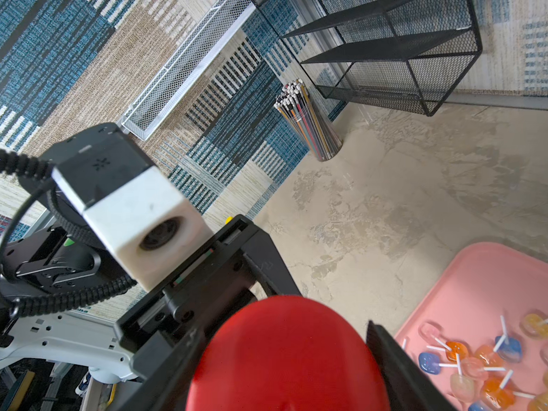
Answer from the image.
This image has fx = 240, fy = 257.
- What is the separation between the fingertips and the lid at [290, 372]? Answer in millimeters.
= 16
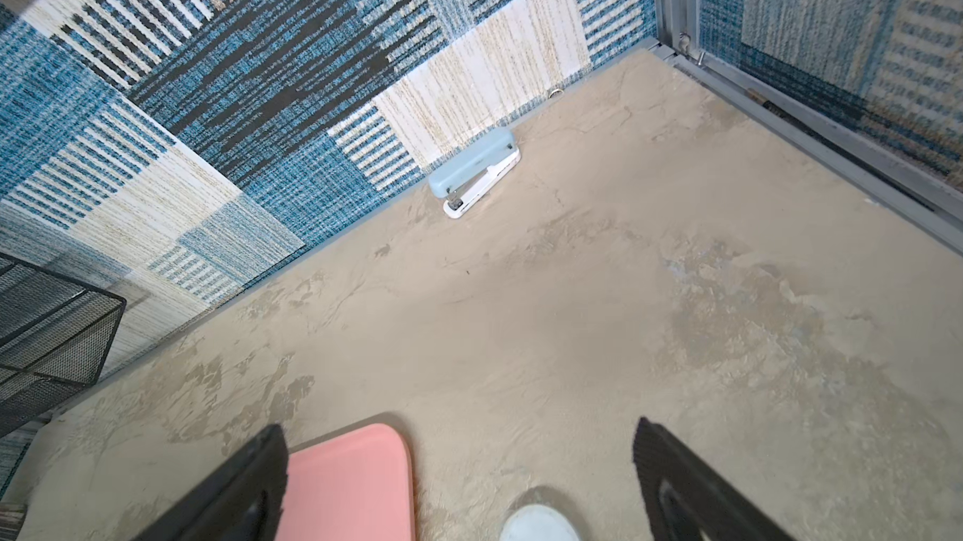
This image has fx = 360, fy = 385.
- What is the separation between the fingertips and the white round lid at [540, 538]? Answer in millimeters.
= 172
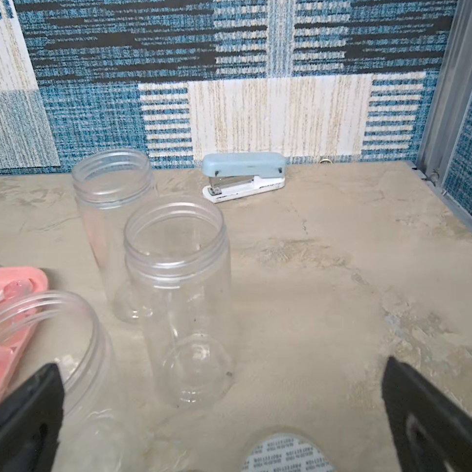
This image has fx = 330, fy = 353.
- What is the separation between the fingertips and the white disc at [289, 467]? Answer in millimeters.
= 119
